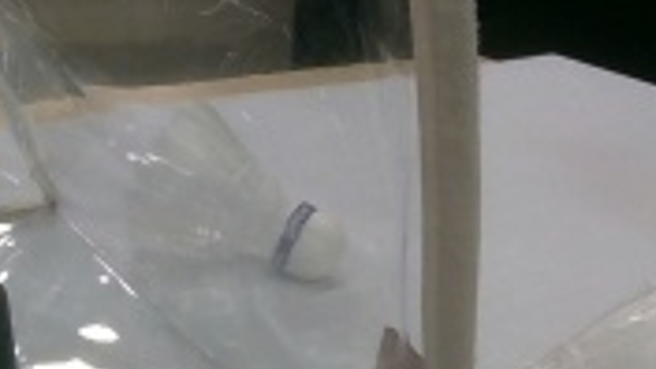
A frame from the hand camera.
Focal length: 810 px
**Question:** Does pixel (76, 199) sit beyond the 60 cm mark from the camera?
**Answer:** no

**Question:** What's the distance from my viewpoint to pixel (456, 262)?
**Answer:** 15.4 cm

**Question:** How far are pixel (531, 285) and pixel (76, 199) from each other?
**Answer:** 19.8 cm

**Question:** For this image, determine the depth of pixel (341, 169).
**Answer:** 43.3 cm

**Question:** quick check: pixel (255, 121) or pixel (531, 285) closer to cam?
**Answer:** pixel (531, 285)

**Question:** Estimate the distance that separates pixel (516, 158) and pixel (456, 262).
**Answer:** 33.7 cm

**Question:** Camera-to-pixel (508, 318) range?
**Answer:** 30.5 cm

